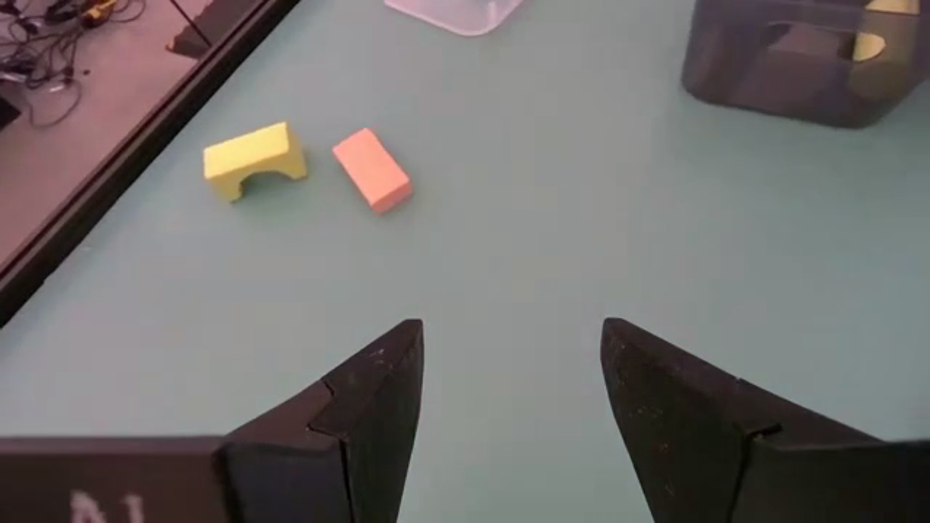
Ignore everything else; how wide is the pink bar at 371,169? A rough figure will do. ~3 cm
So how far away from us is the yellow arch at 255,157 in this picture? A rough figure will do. ~31 cm
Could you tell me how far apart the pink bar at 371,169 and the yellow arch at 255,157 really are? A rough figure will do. ~8 cm
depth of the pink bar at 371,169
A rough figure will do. ~31 cm
